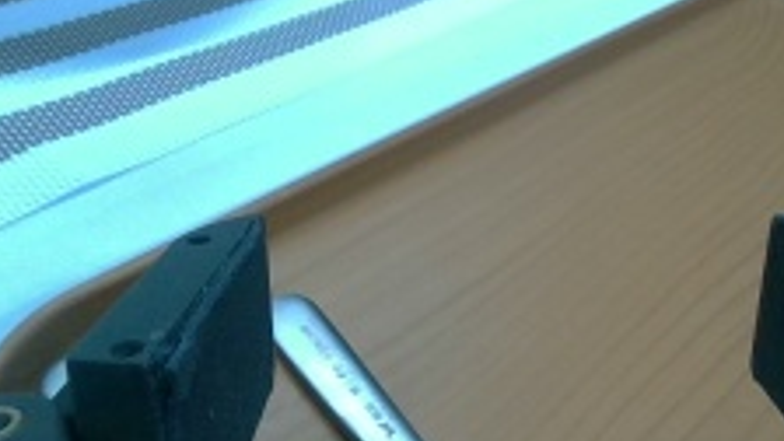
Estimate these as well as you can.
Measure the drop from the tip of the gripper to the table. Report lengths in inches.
2.5 in
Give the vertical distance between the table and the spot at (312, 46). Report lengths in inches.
0.0 in
